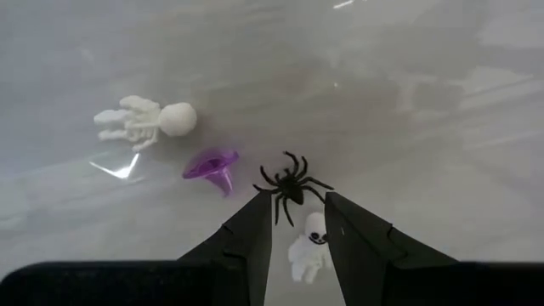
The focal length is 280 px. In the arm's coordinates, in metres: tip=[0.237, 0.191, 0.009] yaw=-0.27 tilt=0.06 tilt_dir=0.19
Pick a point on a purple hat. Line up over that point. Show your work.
Purple hat: at (212, 166)
Where the gripper would land: (295, 188)
Gap right in the image ≈ -0.035 m
Gap up in the image ≈ 0.011 m
Image right, in the arm's axes = (cos(yaw), sin(yaw)) = (cos(-0.27), sin(-0.27)) = (0.964, -0.267)
Image up, in the arm's axes = (-sin(yaw), cos(yaw)) = (0.267, 0.964)
Move = gap right × image right + gap up × image up = -0.035 × (0.964, -0.267) + 0.011 × (0.267, 0.964) = (-0.031, 0.020) m
Target = tip + move = (0.237, 0.191) + (-0.031, 0.020) = (0.206, 0.211) m
Length of the move = √((-0.031)² + 0.020²) = 0.037 m
Lined up before the move (within 0.02 m)? 0.037 ≥ 0.02, so no
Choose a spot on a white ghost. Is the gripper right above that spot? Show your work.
White ghost: at (308, 250)
Where the gripper would land: (295, 188)
Gap right in the image ≈ 0.006 m
Gap up in the image ≈ -0.028 m
Image right, in the arm's axes = (cos(yaw), sin(yaw)) = (cos(-0.27), sin(-0.27)) = (0.964, -0.267)
Image up, in the arm's axes = (-sin(yaw), cos(yaw)) = (0.267, 0.964)
Move = gap right × image right + gap up × image up = 0.006 × (0.964, -0.267) + (-0.028) × (0.267, 0.964) = (-0.002, -0.029) m
Target = tip + move = (0.237, 0.191) + (-0.002, -0.029) = (0.235, 0.162) m
Length of the move = √((-0.002)² + (-0.029)²) = 0.029 m
Lined up (within 0.02 m)? 0.029 ≥ 0.02, so no
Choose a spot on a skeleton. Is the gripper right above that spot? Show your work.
Skeleton: at (144, 121)
Where the gripper would land: (295, 188)
Gap right in the image ≈ -0.060 m
Gap up in the image ≈ 0.032 m
Image right, in the arm's axes = (cos(yaw), sin(yaw)) = (cos(-0.27), sin(-0.27)) = (0.964, -0.267)
Image up, in the arm's axes = (-sin(yaw), cos(yaw)) = (0.267, 0.964)
Move = gap right × image right + gap up × image up = -0.060 × (0.964, -0.267) + 0.032 × (0.267, 0.964) = (-0.049, 0.047) m
Target = tip + move = (0.237, 0.191) + (-0.049, 0.047) = (0.188, 0.238) m
Length of the move = √((-0.049)² + 0.047²) = 0.068 m
Lined up (within 0.02 m)? 0.068 ≥ 0.02, so no
